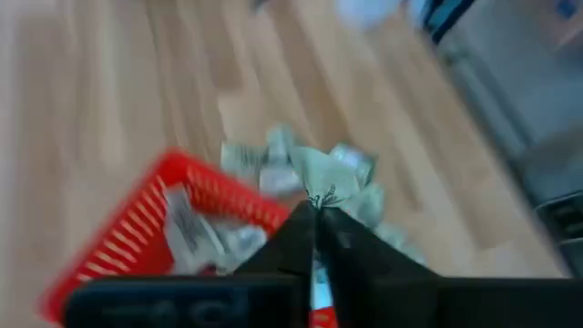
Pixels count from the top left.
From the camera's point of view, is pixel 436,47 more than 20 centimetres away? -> Yes.
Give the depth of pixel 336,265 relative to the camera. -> 0.080 metres.
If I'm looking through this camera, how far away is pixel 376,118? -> 0.330 metres.
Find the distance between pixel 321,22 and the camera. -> 0.381 metres.
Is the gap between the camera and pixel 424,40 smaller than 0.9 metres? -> Yes.
